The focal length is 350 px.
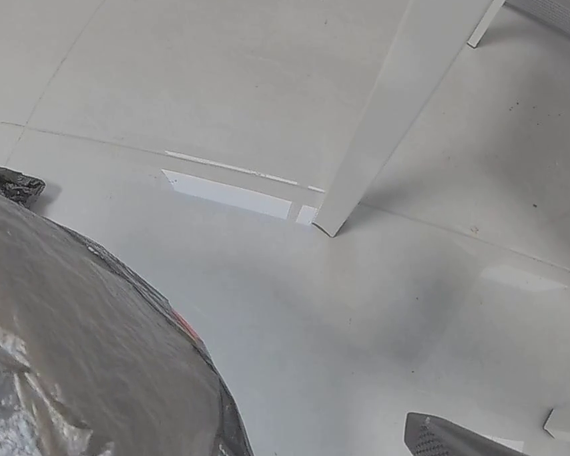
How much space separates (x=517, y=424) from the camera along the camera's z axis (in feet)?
0.98

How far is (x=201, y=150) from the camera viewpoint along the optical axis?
1.157ft

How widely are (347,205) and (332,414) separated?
0.18 meters

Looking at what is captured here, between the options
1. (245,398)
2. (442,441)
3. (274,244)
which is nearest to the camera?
(442,441)

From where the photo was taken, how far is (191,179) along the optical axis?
341mm

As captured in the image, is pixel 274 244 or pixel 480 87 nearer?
pixel 274 244

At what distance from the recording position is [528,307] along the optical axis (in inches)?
13.29

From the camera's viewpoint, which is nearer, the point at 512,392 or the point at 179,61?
the point at 512,392

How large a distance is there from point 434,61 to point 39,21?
1.846 ft

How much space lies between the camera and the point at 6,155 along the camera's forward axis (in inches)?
12.96

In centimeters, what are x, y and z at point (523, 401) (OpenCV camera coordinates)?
(25.8, 17.7, 30.6)

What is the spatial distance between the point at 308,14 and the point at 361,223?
0.30 m

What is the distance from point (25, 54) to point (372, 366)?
586mm

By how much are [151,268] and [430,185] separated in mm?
303

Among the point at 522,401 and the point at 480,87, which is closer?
the point at 522,401

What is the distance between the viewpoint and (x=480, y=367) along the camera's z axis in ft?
1.03

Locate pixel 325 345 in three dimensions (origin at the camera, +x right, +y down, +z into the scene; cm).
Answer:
(3.8, 10.6, 30.5)

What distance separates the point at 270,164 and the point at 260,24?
0.21 metres

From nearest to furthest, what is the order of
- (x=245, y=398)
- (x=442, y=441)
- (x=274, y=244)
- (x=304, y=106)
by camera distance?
(x=442, y=441)
(x=245, y=398)
(x=274, y=244)
(x=304, y=106)

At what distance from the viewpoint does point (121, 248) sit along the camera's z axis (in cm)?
31.3

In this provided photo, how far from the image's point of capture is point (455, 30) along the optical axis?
11.3 cm

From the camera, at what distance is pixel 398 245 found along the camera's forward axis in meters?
0.34

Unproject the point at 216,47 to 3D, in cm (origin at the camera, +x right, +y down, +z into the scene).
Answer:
(-8.0, -22.7, 40.0)
